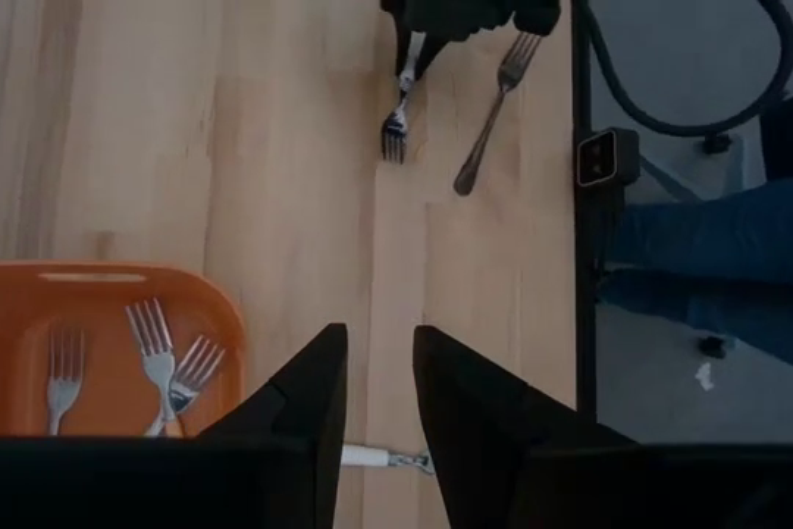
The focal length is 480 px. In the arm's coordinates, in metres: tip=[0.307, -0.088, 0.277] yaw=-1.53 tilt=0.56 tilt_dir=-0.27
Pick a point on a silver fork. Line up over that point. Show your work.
Silver fork: pixel (198, 365)
Going straight down, the gripper lands at: (292, 357)
Offset right in the picture: about -0.072 m
Offset up in the picture: about -0.006 m
Picture right, in the arm's axes = (cos(yaw), sin(yaw)) = (cos(-1.53), sin(-1.53)) = (0.041, -0.999)
Picture up, in the arm's axes = (-sin(yaw), cos(yaw)) = (0.999, 0.041)
Move = offset right * picture right + offset up * picture up = -0.072 * (0.041, -0.999) + (-0.006) * (0.999, 0.041) = (-0.009, 0.072) m
Goal = tip + move = (0.307, -0.088) + (-0.009, 0.072) = (0.298, -0.016) m
Distance to move = sqrt((-0.009)^2 + 0.072^2) = 0.073 m
Lined up before the move (within 0.02 m)? 0.073 >= 0.02, so no
